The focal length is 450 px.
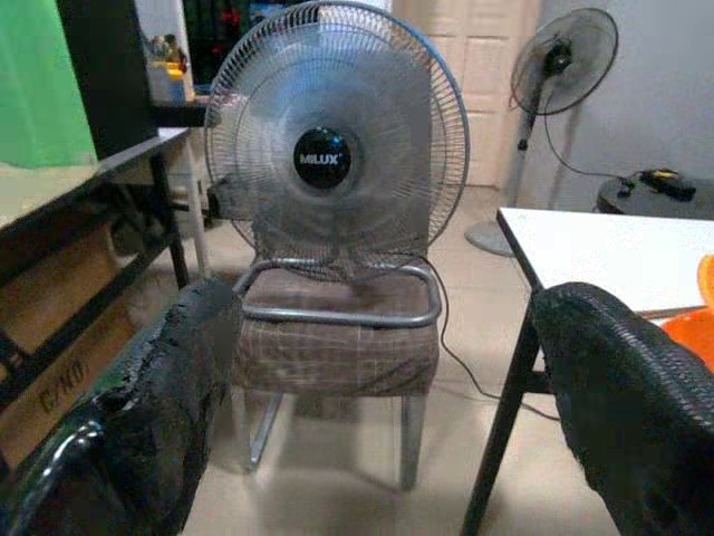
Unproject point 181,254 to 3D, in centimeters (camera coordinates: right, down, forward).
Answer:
(-38.7, -2.1, 100.2)

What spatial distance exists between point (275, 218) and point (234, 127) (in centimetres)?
16.3

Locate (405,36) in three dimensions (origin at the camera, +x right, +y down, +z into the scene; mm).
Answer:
(70, -325, 649)

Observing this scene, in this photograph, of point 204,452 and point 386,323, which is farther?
point 386,323

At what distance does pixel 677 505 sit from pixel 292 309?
0.761 m

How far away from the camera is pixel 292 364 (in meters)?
0.789

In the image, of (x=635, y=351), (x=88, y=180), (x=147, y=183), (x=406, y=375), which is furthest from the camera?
(x=147, y=183)

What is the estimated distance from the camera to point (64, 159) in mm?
690

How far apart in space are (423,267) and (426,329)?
18.1cm

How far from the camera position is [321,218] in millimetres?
760

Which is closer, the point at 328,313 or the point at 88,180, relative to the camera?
the point at 88,180

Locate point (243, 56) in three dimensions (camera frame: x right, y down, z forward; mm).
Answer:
(-174, -319, 697)

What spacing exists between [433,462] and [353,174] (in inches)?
25.52

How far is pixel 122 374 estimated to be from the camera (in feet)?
0.209

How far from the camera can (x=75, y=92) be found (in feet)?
2.056

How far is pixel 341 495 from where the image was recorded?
909mm

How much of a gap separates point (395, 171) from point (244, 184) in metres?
0.261

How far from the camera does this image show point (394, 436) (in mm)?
1038

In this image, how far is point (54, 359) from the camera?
0.665m

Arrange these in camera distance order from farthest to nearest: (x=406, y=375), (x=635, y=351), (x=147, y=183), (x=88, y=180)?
(x=147, y=183) > (x=406, y=375) > (x=88, y=180) > (x=635, y=351)

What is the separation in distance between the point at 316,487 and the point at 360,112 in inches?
28.70

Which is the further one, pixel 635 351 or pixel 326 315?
pixel 326 315

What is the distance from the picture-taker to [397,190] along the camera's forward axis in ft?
2.355
